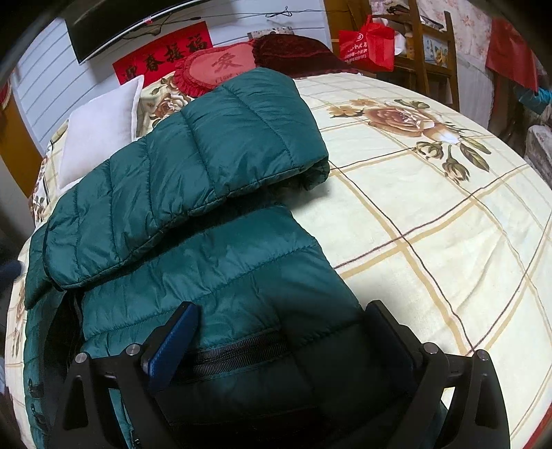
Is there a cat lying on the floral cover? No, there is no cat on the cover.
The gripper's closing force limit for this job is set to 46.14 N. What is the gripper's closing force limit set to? 46.14 N
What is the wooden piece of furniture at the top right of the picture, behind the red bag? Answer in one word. Chair
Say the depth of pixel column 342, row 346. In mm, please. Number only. 88
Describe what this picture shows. A dark green quilted jacket lies partly folded on a bed with a cream floral cover, with the black gripper fingers at the bottom of the view.
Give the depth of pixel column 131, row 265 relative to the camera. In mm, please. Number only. 144
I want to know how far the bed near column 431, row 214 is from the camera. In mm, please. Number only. 139
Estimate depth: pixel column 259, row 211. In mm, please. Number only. 147
